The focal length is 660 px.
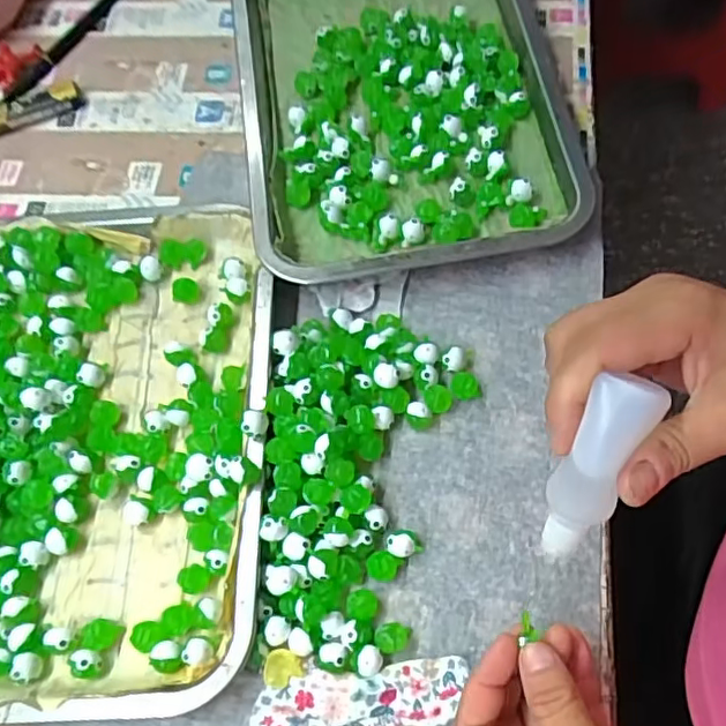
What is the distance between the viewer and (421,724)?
0.978ft

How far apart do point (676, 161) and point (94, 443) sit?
108.6cm

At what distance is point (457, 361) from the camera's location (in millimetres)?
386

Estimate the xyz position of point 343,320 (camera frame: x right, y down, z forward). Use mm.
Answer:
(-9, -22, 409)

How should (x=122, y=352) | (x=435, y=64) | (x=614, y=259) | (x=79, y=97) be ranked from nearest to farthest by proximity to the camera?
(x=122, y=352) → (x=435, y=64) → (x=79, y=97) → (x=614, y=259)

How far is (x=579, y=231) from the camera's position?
40.2 centimetres

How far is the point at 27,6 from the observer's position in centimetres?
57.7

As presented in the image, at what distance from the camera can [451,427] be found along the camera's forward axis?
0.378 m

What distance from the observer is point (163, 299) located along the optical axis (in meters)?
0.441

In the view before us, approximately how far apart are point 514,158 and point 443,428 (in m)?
0.195

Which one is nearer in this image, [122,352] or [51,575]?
[51,575]

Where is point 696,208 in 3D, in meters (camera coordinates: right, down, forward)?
(0.577, -0.258, 1.121)

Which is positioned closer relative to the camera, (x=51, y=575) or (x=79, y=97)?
(x=51, y=575)

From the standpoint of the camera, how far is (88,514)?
1.258 ft

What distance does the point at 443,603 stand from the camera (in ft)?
1.091

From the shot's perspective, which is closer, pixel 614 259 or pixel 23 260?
pixel 23 260

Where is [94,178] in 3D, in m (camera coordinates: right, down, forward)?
(-0.180, -0.122, 0.500)

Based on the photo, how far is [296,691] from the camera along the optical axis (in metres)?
0.321

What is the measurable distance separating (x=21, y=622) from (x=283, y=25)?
433mm

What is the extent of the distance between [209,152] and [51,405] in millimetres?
202

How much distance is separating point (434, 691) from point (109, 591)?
0.183 m

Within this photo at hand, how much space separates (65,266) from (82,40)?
20.9 centimetres

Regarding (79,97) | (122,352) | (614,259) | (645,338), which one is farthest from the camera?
(614,259)
